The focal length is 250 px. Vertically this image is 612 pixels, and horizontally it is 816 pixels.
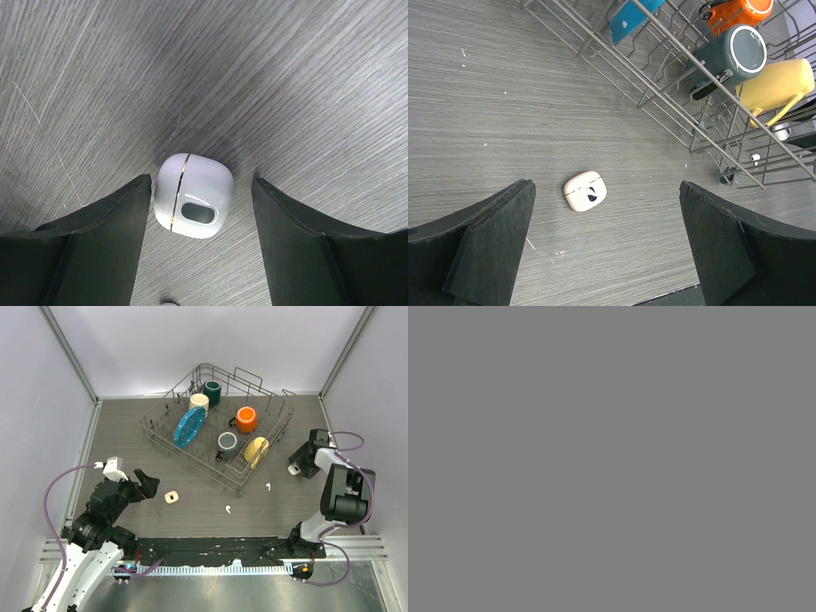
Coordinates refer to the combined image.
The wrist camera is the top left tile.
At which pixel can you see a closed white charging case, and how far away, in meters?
[194,204], 0.137 meters

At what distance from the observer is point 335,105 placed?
0.400 feet

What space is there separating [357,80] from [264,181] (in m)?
0.07

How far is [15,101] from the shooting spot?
0.16 metres

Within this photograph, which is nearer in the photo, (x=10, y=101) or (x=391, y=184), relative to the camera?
(x=391, y=184)

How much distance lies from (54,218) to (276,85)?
0.644ft

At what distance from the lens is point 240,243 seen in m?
0.17

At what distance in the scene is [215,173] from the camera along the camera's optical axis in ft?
0.46

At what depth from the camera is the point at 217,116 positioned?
0.447 feet

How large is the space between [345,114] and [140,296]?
223mm

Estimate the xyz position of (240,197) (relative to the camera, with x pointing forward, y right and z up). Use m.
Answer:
(0.157, 0.022, -0.029)

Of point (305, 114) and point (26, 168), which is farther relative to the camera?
point (26, 168)

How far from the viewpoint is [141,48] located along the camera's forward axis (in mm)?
128

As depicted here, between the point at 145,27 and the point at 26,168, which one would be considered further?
the point at 26,168

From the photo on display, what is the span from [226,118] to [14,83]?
0.432ft

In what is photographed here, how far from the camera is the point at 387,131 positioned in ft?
0.40

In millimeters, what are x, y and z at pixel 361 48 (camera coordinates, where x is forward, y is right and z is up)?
(109, 70, 46)

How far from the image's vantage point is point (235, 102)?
0.13m
